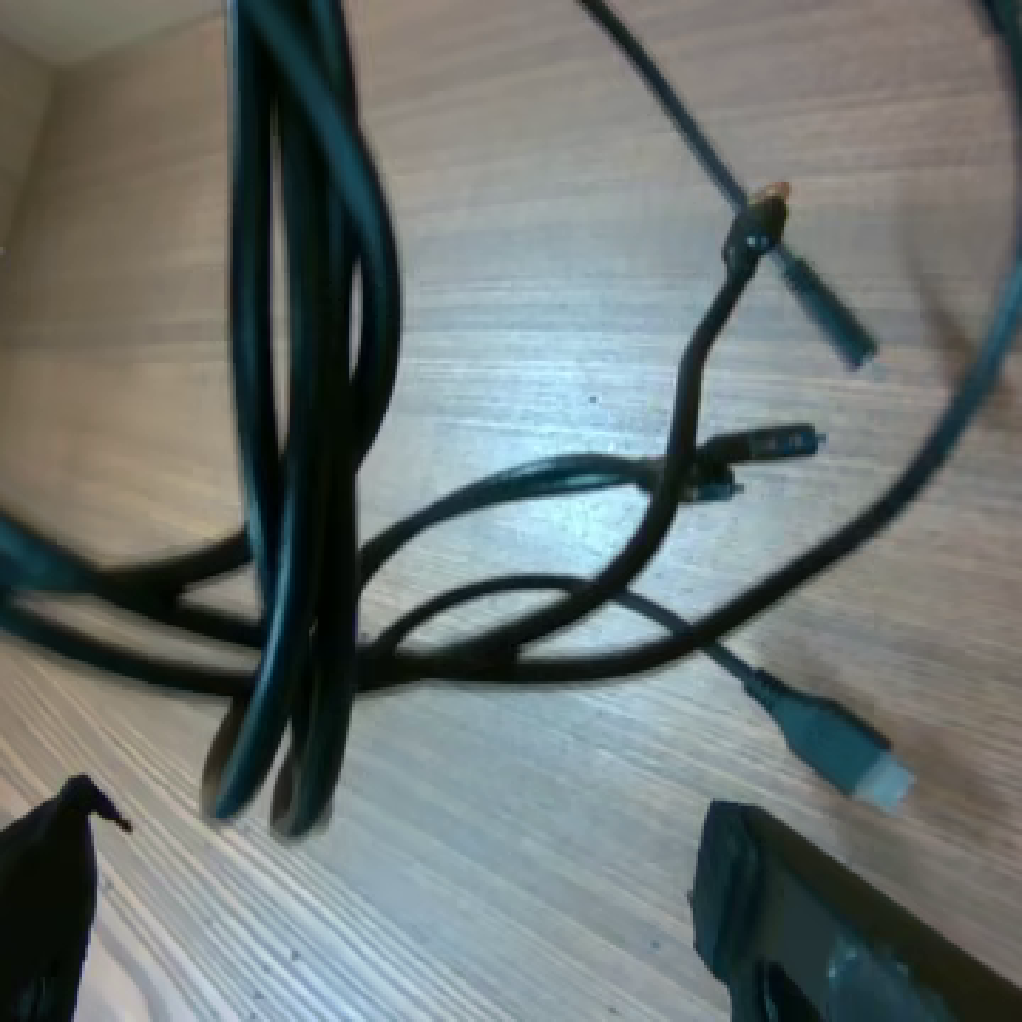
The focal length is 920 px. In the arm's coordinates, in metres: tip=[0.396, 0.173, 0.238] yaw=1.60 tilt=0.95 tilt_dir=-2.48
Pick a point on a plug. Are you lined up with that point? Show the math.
Plug: pixel (847, 750)
Going straight down, the gripper lands at: (936, 808)
Offset right in the picture ≈ -0.021 m
Offset up in the picture ≈ 0.018 m
Picture right, in the arm's axes = (cos(yaw), sin(yaw)) = (cos(1.60), sin(1.60)) = (-0.029, 1.000)
Picture up, in the arm's axes = (-sin(yaw), cos(yaw)) = (-1.000, -0.029)
Move = offset right · picture right + offset up · picture up = -0.021 · (-0.029, 1.000) + 0.018 · (-1.000, -0.029) = (-0.017, -0.022) m
New position = tip + move = (0.396, 0.173) + (-0.017, -0.022) = (0.379, 0.151) m
Length of the move = √((-0.017)² + (-0.022)²) = 0.028 m
Lined up (within 0.02 m)? 0.028 ≥ 0.02, so no
